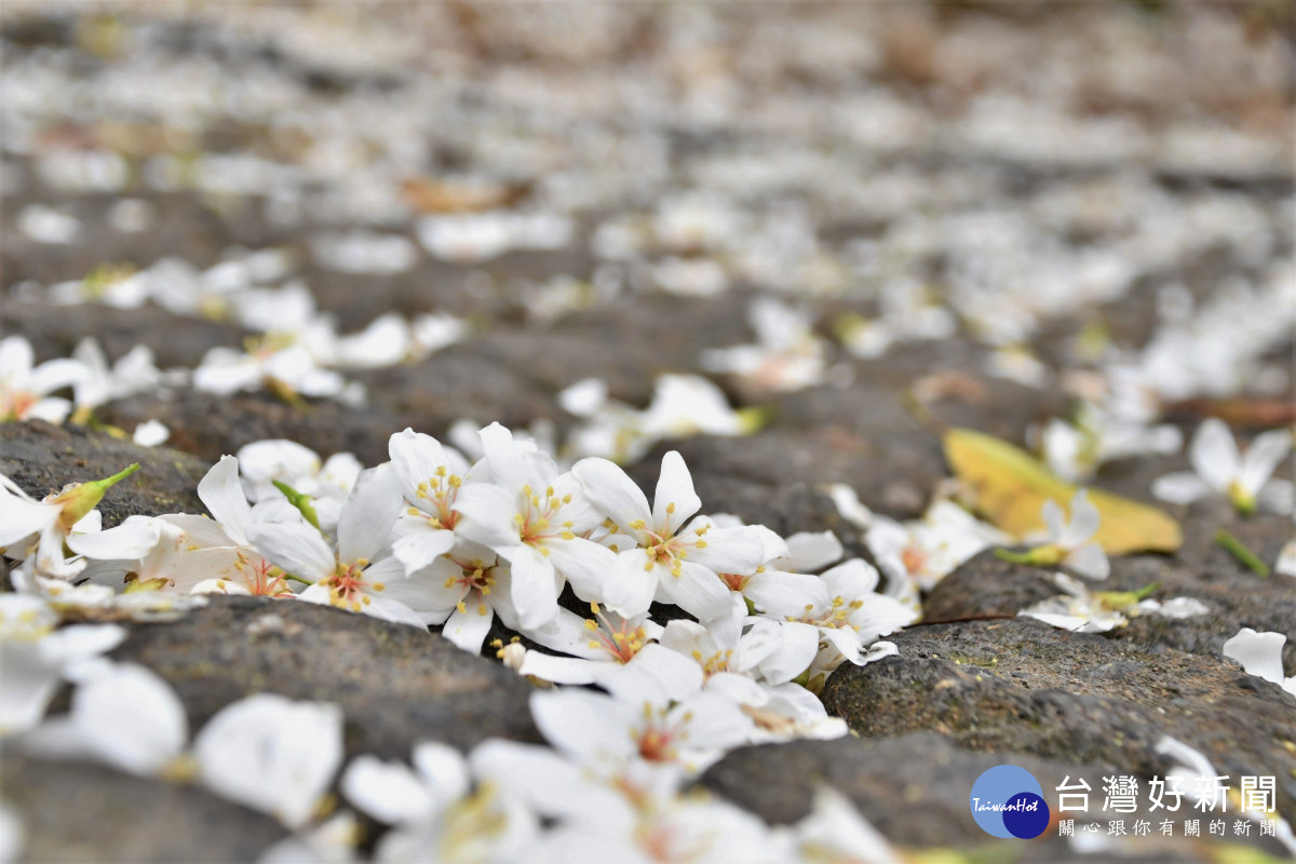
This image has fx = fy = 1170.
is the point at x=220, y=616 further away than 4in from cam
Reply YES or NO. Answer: YES
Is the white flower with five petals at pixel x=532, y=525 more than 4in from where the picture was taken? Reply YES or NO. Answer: YES
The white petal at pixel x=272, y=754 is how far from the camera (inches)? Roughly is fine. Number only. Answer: 7
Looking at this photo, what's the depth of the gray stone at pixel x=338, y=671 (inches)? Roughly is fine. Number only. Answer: 8
